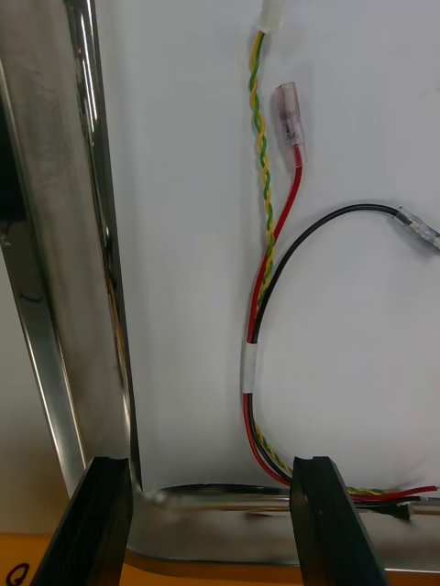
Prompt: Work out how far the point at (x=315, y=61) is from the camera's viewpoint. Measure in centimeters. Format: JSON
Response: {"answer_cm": 10.4}

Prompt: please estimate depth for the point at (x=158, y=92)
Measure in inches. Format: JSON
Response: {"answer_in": 4.3}

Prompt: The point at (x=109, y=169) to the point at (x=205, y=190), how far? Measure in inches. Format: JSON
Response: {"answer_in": 1.3}

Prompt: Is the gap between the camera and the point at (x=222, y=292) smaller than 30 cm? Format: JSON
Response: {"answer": true}

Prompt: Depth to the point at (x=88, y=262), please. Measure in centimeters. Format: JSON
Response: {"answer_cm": 11.8}

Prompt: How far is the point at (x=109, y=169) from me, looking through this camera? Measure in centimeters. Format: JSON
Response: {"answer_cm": 11.8}

